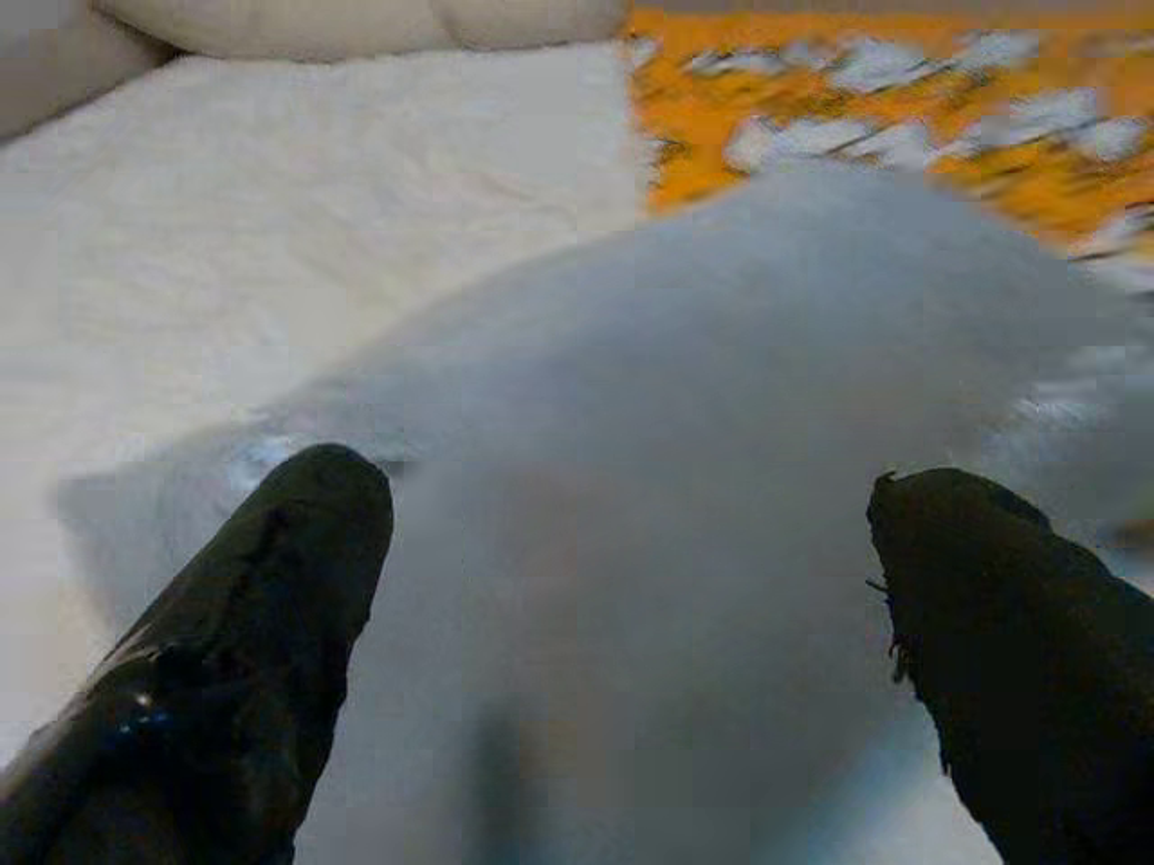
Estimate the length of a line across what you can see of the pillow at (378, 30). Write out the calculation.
True size ≈ 66.4 cm
Edge pixels: (141, 30), (615, 30)
Size in the image = 615 - 141 = 474 px
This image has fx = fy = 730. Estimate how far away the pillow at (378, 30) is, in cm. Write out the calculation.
Distance = focal length × true size / size in the image = 730 × 66.4 / 474 = 102.3 cm
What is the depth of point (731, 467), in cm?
18.5
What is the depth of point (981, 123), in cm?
67.2
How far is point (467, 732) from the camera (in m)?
0.143
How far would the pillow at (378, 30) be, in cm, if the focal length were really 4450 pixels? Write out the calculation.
Distance = focal length × true size / size in the image = 4450 × 66.4 / 474 = 623.4 cm
